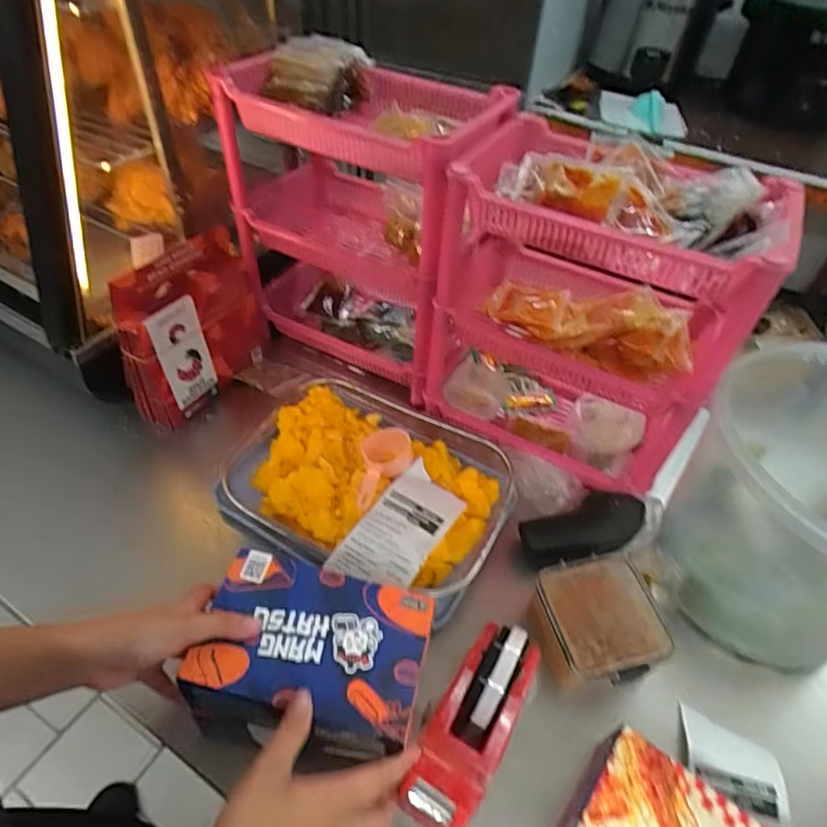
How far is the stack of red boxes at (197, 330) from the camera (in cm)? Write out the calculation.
Edge pixels: (131, 269), (191, 419)
True size ≈ 20.1 cm
Size in pixels = √((191 - 131)² + (419 - 269)²) = 162 px
Focal length ≈ 550 px
Depth = focal length × true size / size in pixels = 550 × 20.1 / 162 = 68.2 cm
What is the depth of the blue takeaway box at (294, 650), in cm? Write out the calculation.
Edge pixels: (181, 659), (412, 720)
True size ≈ 19.3 cm
Size in pixels = √((412 - 181)² + (720 - 659)²) = 239 px
Depth = focal length × true size / size in pixels = 550 × 19.3 / 239 = 44.4 cm
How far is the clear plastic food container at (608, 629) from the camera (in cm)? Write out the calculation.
Edge pixels: (530, 632), (654, 601)
True size ≈ 12.2 cm
Size in pixels = √((654 - 530)² + (632 - 601)²) = 128 px
Depth = focal length × true size / size in pixels = 550 × 12.2 / 128 = 52.4 cm
